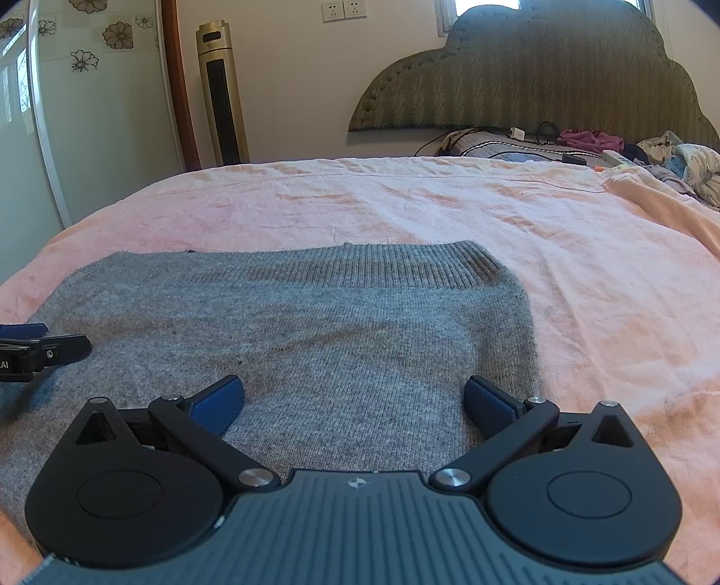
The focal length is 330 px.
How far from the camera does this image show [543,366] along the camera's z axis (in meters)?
0.152

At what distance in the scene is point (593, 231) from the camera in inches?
10.83

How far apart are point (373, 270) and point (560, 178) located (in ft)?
1.343

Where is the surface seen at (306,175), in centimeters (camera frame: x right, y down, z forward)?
(-7.9, -20.3, 51.1)

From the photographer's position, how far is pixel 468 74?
1.006 meters

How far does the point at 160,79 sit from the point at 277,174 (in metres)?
1.160

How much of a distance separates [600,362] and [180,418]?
192mm

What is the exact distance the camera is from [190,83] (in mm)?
1144

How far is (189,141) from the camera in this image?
50.38 inches

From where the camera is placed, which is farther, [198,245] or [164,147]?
[164,147]

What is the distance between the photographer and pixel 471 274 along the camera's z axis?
21.3cm

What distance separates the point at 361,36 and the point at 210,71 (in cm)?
58.6

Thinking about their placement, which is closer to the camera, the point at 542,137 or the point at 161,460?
the point at 161,460

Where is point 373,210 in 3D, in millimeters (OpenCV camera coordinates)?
(20, -98, 353)

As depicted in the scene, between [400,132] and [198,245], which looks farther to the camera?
[400,132]

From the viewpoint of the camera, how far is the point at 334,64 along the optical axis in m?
1.071

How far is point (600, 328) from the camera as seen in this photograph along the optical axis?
16.4 cm
